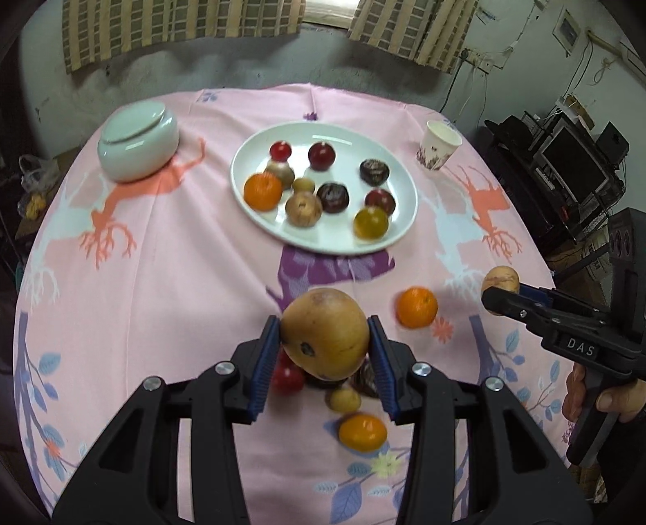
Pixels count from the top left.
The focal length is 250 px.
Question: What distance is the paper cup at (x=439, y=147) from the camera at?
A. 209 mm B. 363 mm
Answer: B

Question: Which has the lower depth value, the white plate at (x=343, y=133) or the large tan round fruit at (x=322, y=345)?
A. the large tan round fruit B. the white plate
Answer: A

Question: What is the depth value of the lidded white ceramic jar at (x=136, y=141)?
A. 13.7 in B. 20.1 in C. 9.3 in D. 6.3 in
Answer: C

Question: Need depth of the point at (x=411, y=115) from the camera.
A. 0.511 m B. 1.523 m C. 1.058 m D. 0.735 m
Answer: A

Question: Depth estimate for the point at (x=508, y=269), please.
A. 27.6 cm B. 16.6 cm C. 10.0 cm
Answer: B

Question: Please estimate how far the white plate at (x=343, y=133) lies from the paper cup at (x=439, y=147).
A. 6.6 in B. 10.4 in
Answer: A

